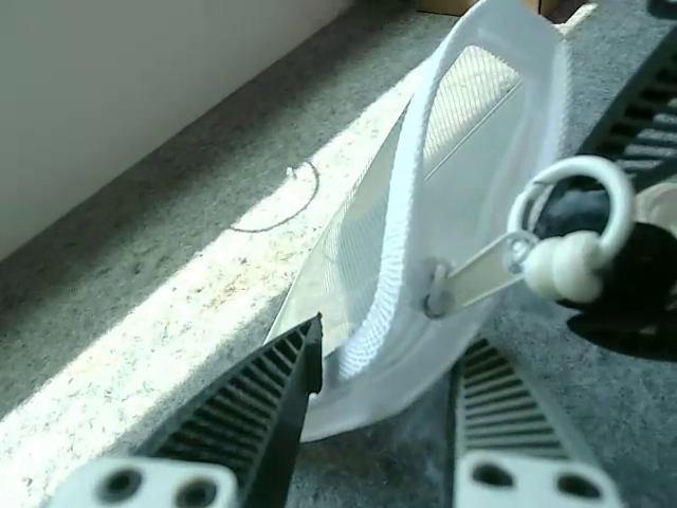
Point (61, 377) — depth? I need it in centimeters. Roughly 33.4 cm
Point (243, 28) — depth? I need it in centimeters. Roughly 51.8 cm
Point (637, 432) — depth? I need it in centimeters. Roughly 21.8 cm
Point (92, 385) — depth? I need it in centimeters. Roughly 32.2 cm
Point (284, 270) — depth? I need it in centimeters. Roughly 34.3 cm
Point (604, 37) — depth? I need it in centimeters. Roughly 41.8 cm
